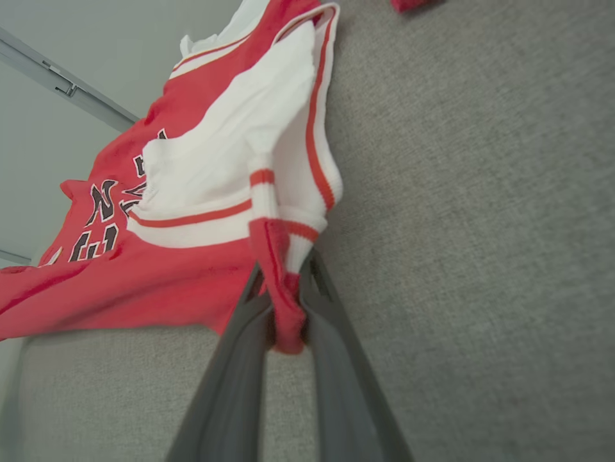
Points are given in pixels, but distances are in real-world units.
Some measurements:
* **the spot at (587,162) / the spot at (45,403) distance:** 38.5 cm
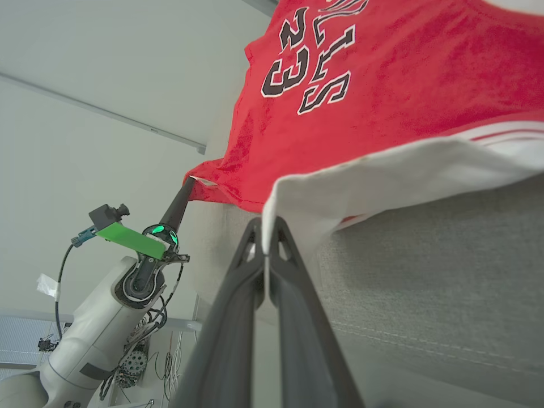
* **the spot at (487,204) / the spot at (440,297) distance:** 5.4 cm
